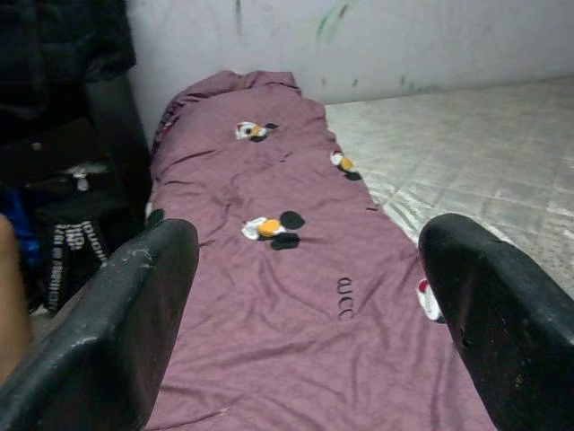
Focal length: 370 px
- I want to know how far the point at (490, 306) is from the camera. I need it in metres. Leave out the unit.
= 0.071
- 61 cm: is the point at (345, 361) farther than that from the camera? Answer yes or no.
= No.
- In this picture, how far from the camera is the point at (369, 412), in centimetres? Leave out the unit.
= 40.5
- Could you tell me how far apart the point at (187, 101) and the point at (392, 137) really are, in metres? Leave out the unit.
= 0.652
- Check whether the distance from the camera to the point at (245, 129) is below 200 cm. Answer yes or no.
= Yes.
